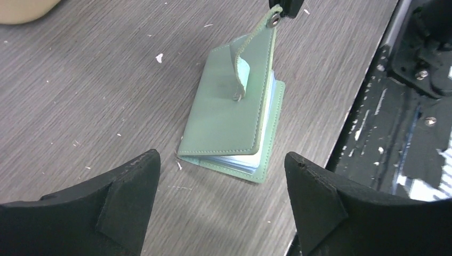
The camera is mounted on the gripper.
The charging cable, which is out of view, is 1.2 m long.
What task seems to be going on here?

The gripper seems to be reaching toward the green item, perhaps to pick it up or move it.

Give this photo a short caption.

Green book-like item near a gripper

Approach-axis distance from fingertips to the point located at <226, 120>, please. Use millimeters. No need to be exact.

around 28 mm

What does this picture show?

A pale green, book-like item with a strap lies on a grey wood-look surface between two dark gripper fingers, with a black object at the right.

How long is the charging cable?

1.2 m

